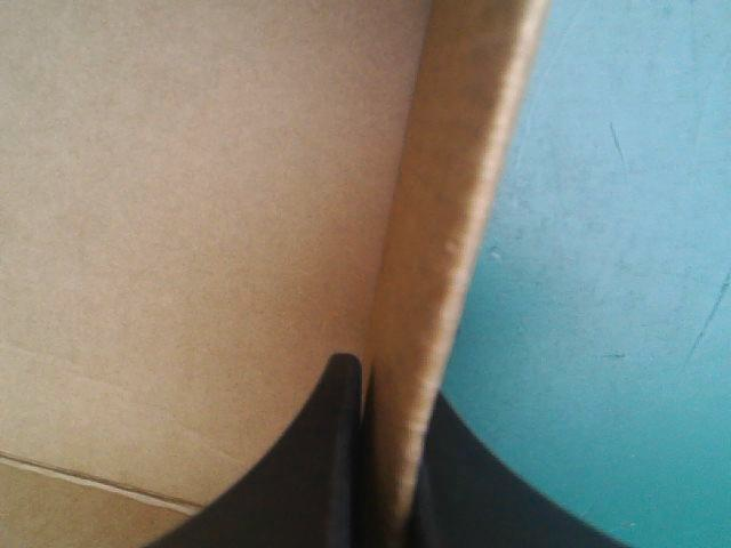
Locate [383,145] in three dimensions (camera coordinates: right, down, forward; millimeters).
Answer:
(5, -29, 163)

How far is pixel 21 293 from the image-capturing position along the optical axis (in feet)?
0.585

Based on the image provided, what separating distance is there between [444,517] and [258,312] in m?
0.120

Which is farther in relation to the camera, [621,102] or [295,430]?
[621,102]

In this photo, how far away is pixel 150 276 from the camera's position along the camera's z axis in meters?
0.177

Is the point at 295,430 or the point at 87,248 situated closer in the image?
the point at 295,430

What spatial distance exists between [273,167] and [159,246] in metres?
0.044

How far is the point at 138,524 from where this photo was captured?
18.4 cm

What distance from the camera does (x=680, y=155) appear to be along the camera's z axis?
161mm

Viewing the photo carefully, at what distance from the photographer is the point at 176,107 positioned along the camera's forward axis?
0.167 meters

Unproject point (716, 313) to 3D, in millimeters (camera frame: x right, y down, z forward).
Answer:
(103, 19, 166)

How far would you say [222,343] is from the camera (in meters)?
0.179

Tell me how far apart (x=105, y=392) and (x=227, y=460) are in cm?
4.5

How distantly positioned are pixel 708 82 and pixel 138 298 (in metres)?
0.179

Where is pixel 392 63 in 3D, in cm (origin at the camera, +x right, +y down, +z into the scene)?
(0.8, -5.1, 15.7)

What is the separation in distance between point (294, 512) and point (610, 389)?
134 millimetres

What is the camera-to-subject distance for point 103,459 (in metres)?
0.189

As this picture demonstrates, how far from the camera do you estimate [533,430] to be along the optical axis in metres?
0.175

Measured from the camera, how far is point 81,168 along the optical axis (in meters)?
0.172

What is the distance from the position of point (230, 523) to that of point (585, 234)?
133mm
